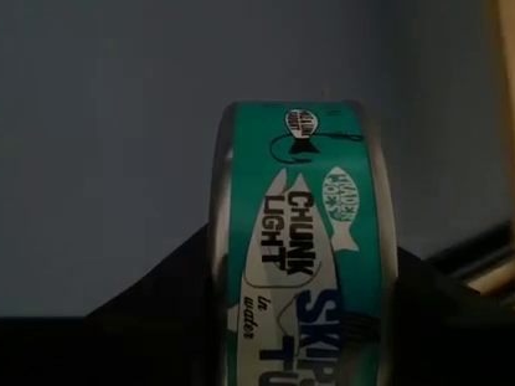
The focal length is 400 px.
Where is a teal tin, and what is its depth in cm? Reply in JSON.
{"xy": [300, 217], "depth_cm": 7.4}
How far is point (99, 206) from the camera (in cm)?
28.1
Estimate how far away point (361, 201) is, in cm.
7.5
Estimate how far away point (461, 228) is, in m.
0.394
